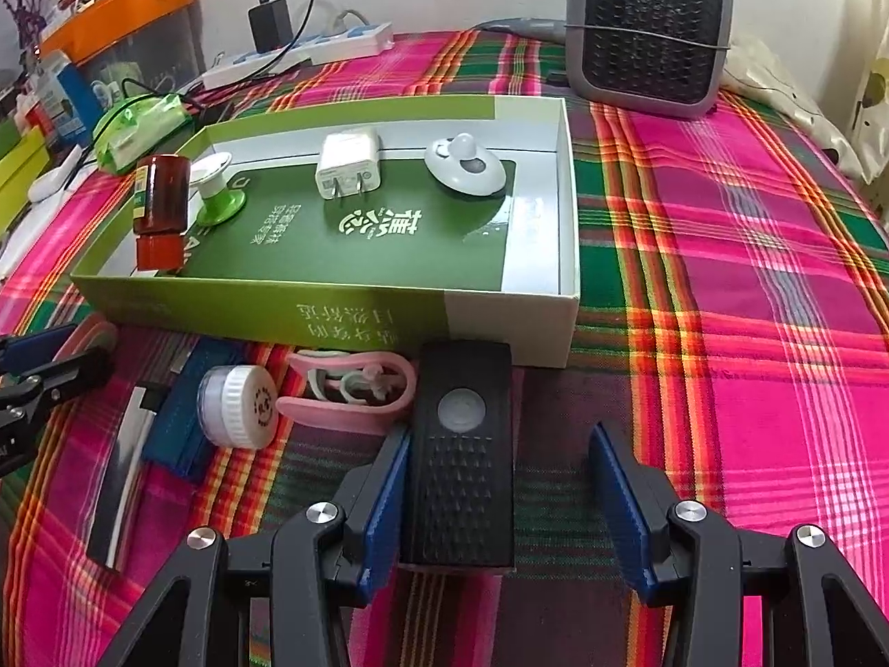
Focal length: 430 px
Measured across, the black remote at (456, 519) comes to 1.0 inches.
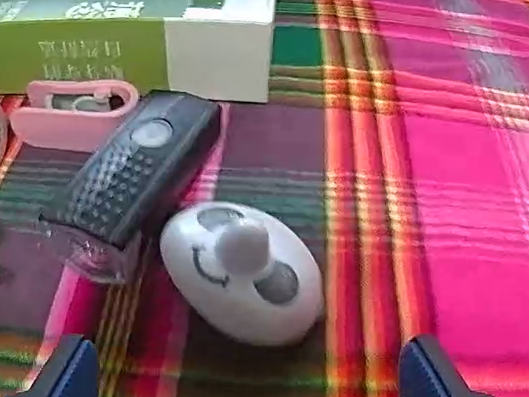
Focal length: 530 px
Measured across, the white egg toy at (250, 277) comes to 1.7 inches.
